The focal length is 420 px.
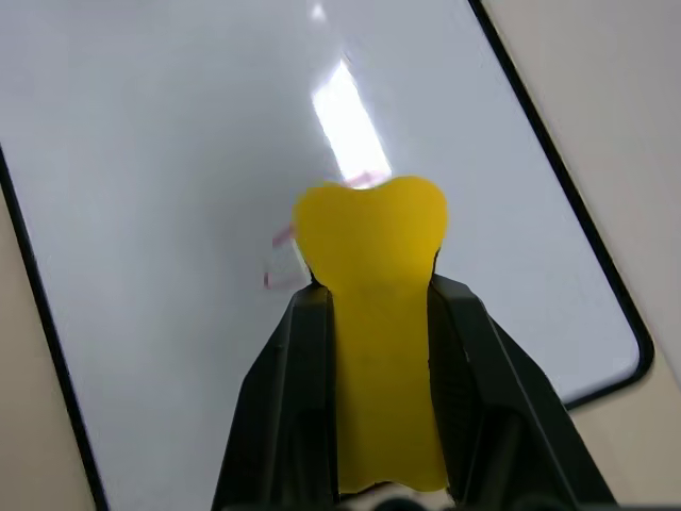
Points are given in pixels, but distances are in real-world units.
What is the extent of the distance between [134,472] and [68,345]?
5.4cm

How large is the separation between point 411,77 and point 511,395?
0.456 ft

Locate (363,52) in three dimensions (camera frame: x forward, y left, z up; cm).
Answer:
(16.7, -1.1, 8.1)

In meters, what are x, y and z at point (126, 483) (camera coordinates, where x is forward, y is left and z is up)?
(0.156, 0.078, -0.086)

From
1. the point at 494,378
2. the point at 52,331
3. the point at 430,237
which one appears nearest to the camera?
the point at 494,378

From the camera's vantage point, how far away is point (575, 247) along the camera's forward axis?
0.544 ft

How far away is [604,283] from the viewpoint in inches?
6.52

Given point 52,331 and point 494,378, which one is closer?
point 494,378

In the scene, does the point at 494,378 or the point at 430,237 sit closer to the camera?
the point at 494,378

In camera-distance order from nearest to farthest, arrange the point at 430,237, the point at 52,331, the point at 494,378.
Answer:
1. the point at 494,378
2. the point at 430,237
3. the point at 52,331

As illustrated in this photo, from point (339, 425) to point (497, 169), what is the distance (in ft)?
0.403

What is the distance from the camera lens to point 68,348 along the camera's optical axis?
15.7 centimetres

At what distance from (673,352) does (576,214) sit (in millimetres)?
67

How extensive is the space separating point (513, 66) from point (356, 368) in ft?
0.506

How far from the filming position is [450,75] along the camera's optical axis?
16.7 cm

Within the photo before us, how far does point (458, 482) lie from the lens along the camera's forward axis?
0.070 metres

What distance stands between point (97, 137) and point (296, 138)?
0.078 m

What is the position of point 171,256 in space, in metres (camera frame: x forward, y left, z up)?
(0.161, 0.063, 0.000)

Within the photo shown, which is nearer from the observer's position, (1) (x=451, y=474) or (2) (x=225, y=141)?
(1) (x=451, y=474)

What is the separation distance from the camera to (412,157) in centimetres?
16.4

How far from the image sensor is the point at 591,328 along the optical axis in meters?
0.162

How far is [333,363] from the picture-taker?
7.3 cm

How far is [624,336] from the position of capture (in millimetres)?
163
